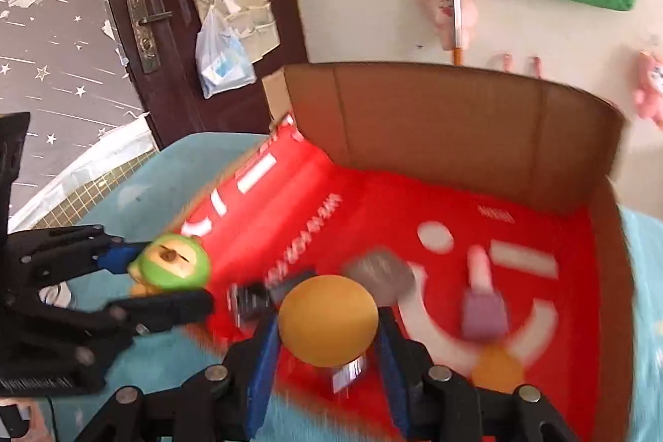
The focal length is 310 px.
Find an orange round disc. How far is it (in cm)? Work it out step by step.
Position in the image: (329, 316)
Edges: (327, 275), (327, 367)
Size in the image = 367 − 275 = 92 px
Real size ≈ 3.5 cm
Depth = focal length × real size ÷ size in the image = 310 × 3.5 ÷ 92 = 11.8 cm
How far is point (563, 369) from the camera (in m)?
0.155
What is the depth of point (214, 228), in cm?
29.3
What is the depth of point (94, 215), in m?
0.441
